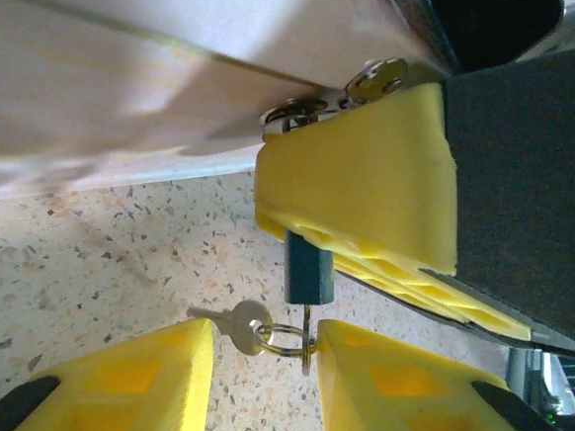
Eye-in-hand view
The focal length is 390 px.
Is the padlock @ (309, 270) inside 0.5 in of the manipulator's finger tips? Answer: no
